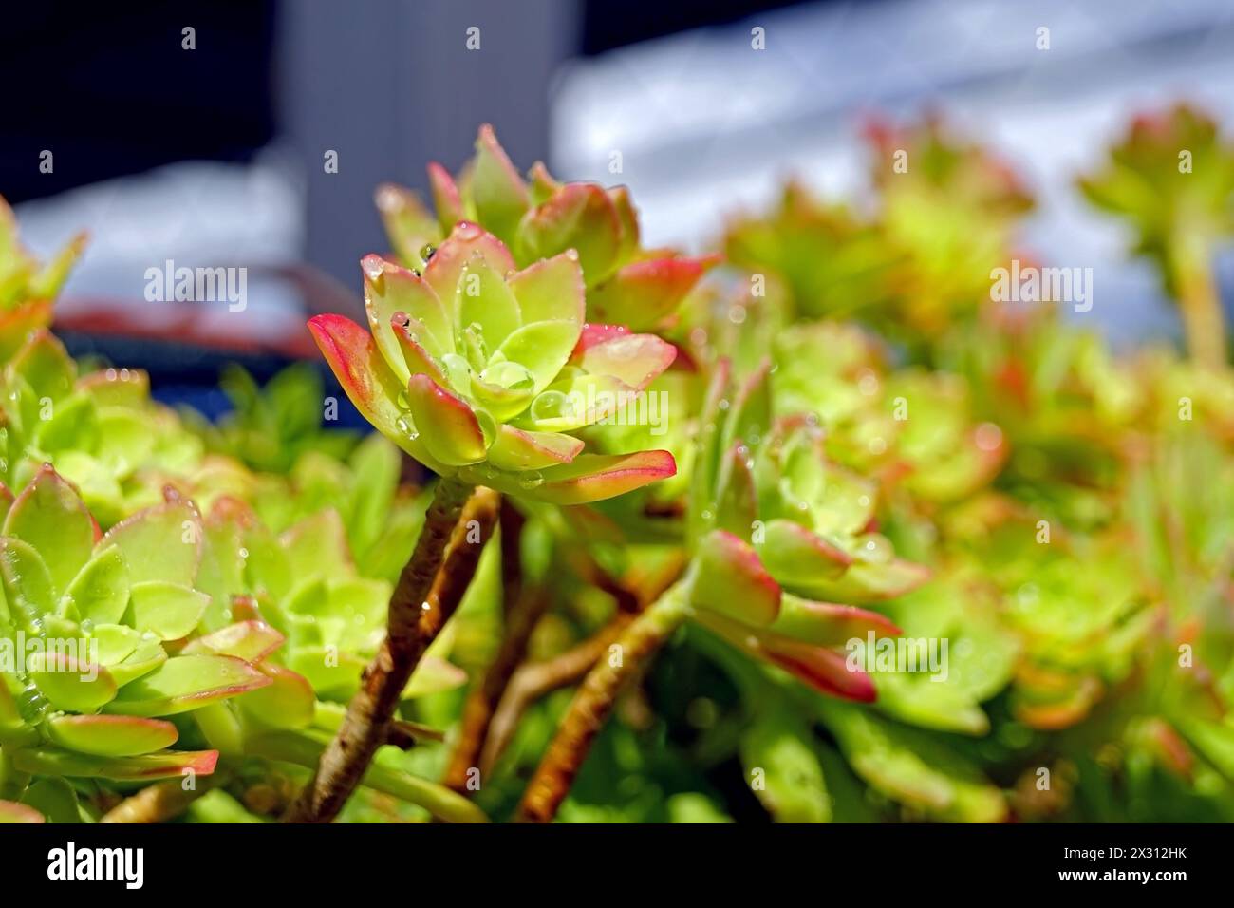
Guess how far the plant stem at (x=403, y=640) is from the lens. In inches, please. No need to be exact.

11

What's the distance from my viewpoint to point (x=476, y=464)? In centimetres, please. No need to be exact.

28

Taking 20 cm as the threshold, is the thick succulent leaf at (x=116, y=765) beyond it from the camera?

Yes

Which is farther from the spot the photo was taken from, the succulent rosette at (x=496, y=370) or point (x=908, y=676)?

point (x=908, y=676)

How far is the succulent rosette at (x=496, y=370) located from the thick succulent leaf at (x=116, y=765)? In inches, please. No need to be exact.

4

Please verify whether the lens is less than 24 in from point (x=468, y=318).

Yes

